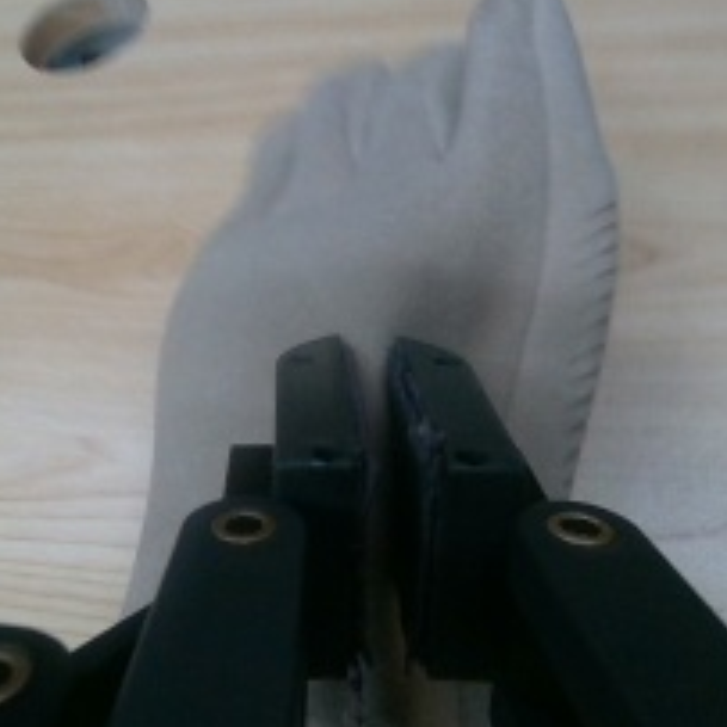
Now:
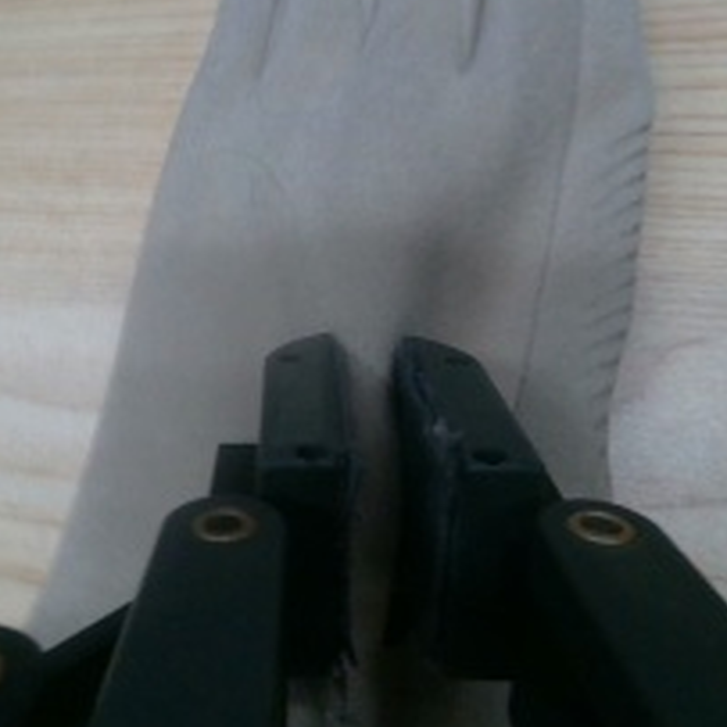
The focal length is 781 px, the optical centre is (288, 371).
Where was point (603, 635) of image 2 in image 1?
on the gripper
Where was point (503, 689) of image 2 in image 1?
on the gripper
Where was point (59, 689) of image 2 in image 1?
on the gripper
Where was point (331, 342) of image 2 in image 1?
moved
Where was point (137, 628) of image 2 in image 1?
on the gripper
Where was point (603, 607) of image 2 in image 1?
on the gripper
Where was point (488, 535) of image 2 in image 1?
on the gripper
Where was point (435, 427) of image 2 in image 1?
on the gripper
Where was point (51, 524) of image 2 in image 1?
out of view
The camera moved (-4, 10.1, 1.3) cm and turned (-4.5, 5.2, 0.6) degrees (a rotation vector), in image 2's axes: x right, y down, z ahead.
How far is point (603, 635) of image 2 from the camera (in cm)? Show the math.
Match in image 1: it moves with the camera, so can't triangulate
Depth by eye: about 5.7 cm
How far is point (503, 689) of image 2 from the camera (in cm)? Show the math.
Match in image 1: it moves with the camera, so can't triangulate
Depth by eye: about 8.3 cm
